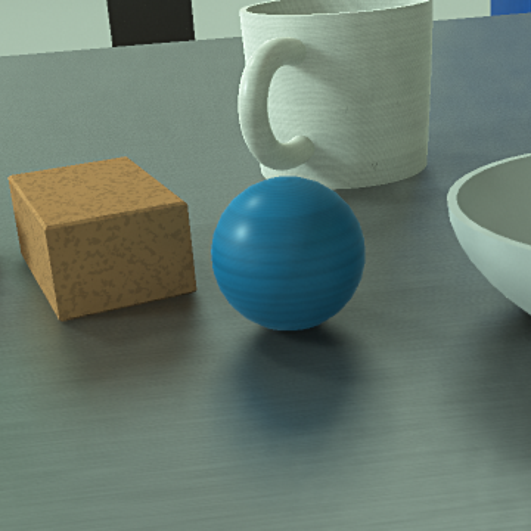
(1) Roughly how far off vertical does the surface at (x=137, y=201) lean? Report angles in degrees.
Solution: 89
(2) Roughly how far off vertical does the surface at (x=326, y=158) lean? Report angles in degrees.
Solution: 4
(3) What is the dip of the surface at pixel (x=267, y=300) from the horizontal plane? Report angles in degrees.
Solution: 75
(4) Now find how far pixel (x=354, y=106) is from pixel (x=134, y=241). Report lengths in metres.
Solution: 0.123
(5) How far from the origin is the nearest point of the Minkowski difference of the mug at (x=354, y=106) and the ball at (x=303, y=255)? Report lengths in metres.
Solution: 0.073
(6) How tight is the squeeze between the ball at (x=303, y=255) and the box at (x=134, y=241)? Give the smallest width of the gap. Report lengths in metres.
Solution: 0.019
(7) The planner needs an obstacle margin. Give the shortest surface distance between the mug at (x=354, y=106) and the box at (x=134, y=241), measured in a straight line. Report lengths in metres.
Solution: 0.039
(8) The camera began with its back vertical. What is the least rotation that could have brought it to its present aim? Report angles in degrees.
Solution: 20
